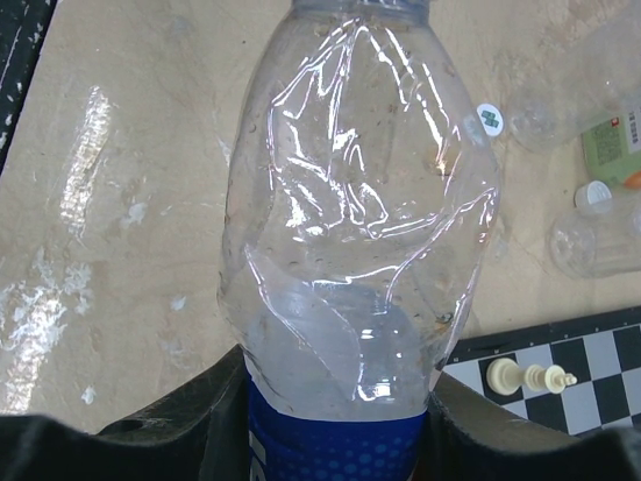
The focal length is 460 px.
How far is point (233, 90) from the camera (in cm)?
30.9
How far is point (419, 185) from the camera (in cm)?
7.3
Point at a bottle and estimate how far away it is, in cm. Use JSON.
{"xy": [632, 57], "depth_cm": 30.5}
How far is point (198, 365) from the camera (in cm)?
27.7
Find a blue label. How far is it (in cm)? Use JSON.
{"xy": [329, 480], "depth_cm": 8.3}
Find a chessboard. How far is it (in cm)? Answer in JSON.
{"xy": [624, 355], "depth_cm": 38.2}
